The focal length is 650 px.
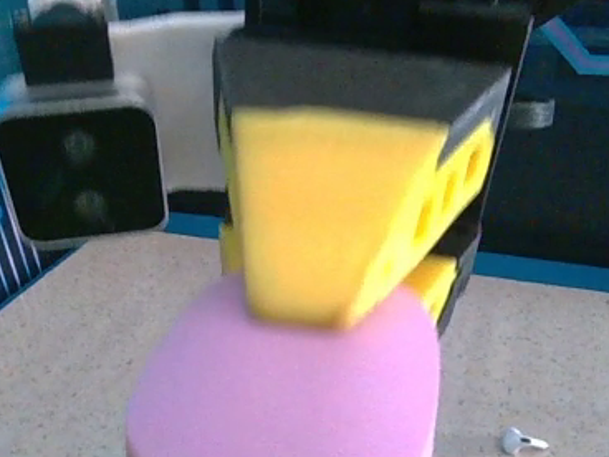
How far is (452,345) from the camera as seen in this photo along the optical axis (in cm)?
58.5

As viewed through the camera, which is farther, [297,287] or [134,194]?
[134,194]

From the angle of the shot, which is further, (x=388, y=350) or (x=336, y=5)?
(x=336, y=5)

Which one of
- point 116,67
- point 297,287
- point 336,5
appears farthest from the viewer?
point 116,67

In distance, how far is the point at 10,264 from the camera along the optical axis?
0.71 m

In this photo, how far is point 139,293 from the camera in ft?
2.25

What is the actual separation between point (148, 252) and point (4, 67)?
25.5 centimetres

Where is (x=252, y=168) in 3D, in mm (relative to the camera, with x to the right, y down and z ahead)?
(-8, -9, 100)

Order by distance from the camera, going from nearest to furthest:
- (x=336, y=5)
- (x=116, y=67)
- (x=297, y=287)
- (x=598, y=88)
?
(x=297, y=287)
(x=336, y=5)
(x=116, y=67)
(x=598, y=88)

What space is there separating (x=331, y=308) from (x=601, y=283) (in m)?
0.67

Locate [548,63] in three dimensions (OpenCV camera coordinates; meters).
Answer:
(0.237, -0.159, 0.647)

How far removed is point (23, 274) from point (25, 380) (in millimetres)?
201

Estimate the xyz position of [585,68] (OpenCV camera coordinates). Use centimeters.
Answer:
(26.8, -15.2, 63.8)

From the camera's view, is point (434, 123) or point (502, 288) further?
point (502, 288)

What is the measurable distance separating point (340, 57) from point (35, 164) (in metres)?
0.09

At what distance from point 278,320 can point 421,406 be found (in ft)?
0.08

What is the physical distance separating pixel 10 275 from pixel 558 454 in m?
0.58

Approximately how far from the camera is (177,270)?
2.383ft

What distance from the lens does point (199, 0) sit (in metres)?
0.74

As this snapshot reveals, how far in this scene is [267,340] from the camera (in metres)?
0.09

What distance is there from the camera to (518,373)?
1.795 ft

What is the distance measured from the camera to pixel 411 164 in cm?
9.8

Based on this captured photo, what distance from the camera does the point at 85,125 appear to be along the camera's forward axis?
0.16m
